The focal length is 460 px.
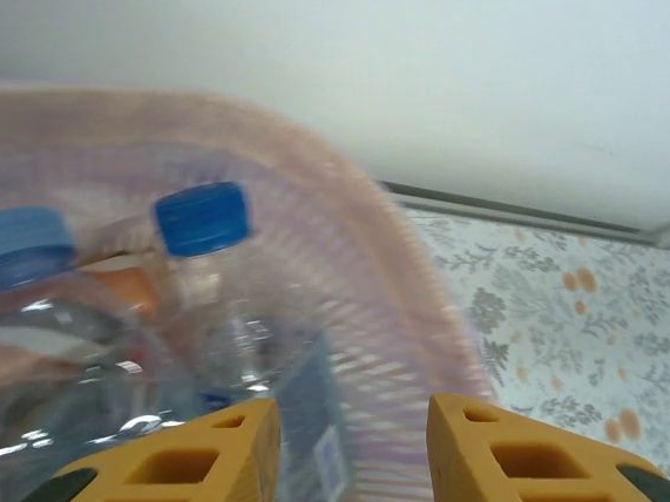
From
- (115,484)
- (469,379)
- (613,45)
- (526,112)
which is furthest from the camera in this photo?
(526,112)

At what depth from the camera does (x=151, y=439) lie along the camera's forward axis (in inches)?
2.90

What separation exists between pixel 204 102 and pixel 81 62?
12.55 inches

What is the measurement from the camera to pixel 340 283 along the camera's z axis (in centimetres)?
17.7

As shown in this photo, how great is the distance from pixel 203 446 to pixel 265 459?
15mm

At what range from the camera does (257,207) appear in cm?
18.3

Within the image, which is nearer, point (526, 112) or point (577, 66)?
point (577, 66)

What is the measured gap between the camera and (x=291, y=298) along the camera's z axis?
196mm

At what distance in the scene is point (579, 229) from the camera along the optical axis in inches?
29.07

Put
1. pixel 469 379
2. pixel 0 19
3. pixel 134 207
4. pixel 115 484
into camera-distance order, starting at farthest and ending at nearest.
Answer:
1. pixel 0 19
2. pixel 134 207
3. pixel 469 379
4. pixel 115 484

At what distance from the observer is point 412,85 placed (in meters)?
0.447

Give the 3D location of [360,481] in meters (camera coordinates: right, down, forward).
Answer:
(0.011, 0.102, 0.203)

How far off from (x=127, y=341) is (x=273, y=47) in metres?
0.300

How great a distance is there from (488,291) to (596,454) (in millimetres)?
540

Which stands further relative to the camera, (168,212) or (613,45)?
(613,45)

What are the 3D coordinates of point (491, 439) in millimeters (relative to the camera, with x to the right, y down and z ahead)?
(24, 29, 71)

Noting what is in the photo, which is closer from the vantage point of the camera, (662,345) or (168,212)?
(168,212)

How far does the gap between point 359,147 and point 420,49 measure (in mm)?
151

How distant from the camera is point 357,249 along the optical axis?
0.164 metres

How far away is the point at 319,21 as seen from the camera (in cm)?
36.9

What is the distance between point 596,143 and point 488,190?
0.494 ft

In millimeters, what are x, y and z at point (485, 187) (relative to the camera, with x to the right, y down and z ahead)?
(215, -91, 654)

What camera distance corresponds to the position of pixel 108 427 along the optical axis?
166 millimetres
